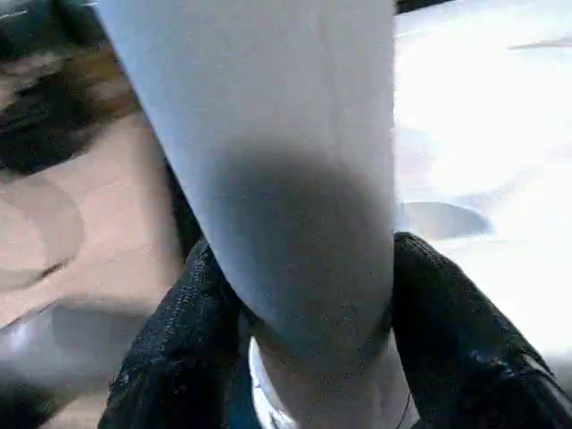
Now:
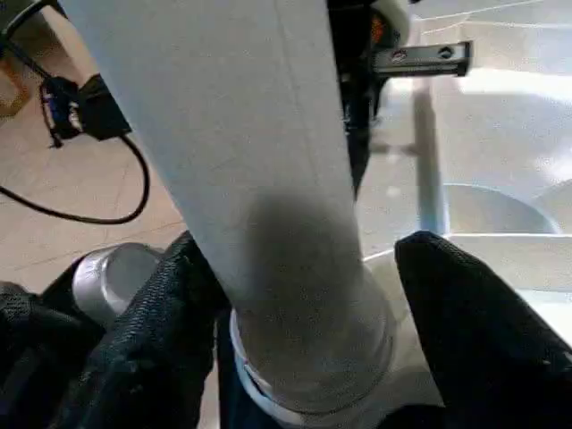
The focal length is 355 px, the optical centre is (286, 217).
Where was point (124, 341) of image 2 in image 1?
on the gripper
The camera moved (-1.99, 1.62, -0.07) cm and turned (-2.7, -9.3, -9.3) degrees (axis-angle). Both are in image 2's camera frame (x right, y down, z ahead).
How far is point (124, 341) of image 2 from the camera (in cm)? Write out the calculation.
In image 1: it moves with the camera, so can't triangulate
Depth by eye ≈ 6.5 cm
